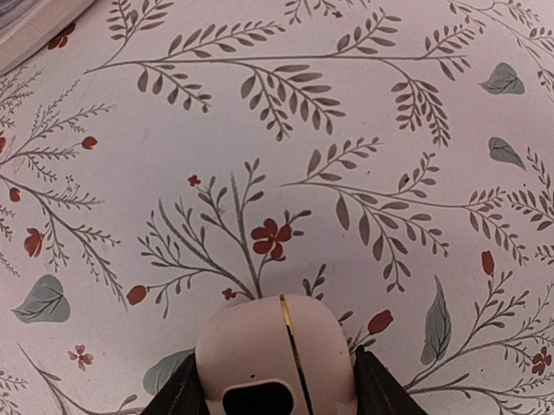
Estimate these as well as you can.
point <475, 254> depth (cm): 10.2
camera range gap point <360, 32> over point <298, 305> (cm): 2.9
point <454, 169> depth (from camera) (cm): 10.7
